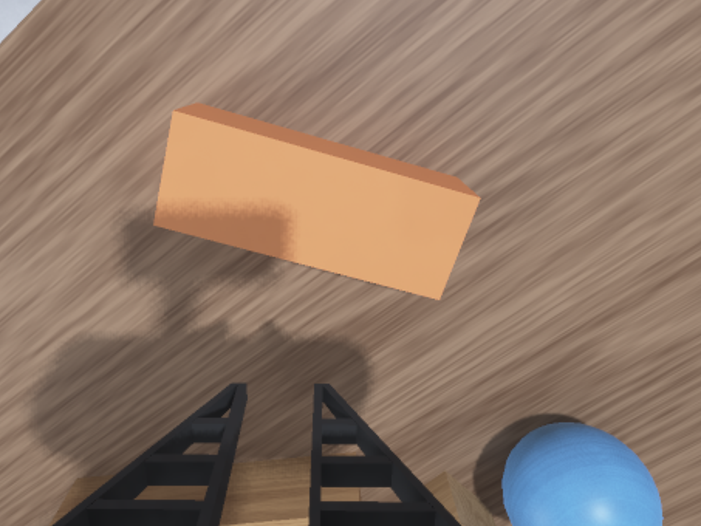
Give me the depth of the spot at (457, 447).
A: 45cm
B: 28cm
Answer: B
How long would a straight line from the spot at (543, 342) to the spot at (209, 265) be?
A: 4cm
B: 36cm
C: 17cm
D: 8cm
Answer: C
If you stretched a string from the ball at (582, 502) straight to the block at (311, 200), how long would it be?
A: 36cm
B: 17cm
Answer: B
